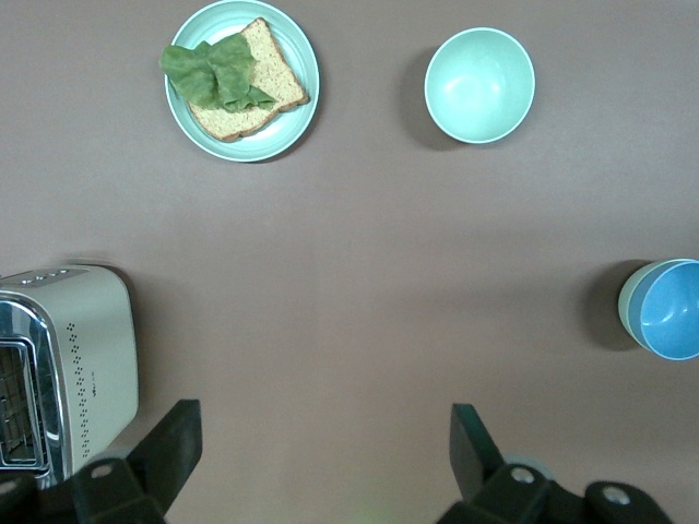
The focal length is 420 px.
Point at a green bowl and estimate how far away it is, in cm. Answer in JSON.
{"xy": [478, 79], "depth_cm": 55.4}
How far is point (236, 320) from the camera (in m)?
0.624
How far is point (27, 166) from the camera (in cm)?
58.5
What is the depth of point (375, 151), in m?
0.581
